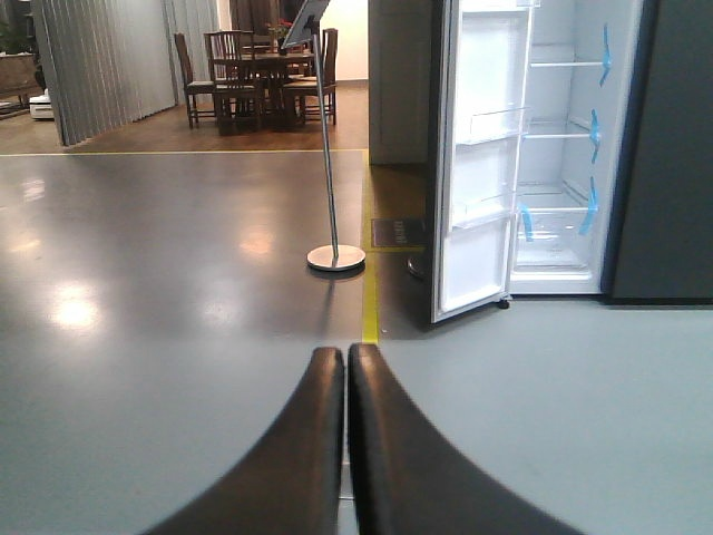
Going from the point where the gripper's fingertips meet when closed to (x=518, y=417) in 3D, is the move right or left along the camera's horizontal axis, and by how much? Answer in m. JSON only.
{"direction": "right", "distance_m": 0.464}

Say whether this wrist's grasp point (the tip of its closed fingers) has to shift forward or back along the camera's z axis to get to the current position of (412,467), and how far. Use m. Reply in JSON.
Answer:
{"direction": "back", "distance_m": 0.048}

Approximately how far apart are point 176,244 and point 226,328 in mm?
973

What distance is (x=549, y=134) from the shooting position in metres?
2.298

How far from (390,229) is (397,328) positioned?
103.4 centimetres

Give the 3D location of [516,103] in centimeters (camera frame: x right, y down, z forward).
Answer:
(54.1, -44.2, 173.6)

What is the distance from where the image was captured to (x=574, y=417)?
146.3cm

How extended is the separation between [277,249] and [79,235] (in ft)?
3.756

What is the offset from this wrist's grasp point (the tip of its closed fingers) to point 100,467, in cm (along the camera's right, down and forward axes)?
(-59.5, 51.8, 124.1)

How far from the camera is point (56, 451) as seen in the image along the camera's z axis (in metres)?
1.421

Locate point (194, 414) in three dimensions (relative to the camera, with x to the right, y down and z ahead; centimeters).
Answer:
(-41.4, 47.2, 153.7)

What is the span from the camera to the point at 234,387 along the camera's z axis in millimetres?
1643

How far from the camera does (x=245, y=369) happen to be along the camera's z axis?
68.12 inches

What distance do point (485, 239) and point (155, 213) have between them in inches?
85.38

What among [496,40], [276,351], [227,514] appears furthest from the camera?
[276,351]

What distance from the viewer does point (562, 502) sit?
1.210 meters

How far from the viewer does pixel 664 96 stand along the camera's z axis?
1743 mm

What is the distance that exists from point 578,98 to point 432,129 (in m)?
0.857

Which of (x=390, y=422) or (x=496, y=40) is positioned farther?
(x=496, y=40)

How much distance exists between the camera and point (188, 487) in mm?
1291

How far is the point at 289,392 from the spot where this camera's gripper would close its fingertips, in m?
1.548

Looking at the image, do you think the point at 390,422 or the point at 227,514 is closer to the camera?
the point at 227,514

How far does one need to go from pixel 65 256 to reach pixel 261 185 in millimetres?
1426

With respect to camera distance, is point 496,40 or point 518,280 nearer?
point 496,40

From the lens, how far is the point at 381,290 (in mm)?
2208

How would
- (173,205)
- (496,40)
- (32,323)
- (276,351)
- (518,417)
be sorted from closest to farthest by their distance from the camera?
(518,417)
(496,40)
(276,351)
(32,323)
(173,205)

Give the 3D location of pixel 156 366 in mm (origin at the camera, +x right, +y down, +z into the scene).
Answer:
(-599, 392, 1773)
